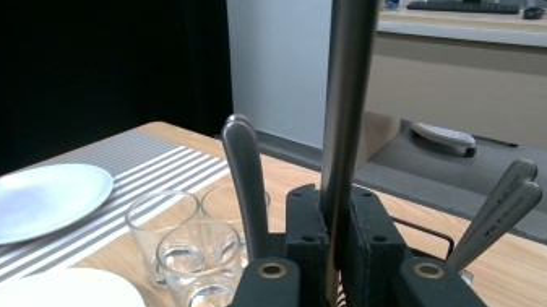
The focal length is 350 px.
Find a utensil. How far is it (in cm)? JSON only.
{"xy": [239, 138], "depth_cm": 16.6}
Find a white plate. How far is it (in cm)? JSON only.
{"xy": [39, 198], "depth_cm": 51.6}
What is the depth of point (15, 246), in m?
0.44
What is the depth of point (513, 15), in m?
1.31
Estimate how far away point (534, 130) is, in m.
1.28
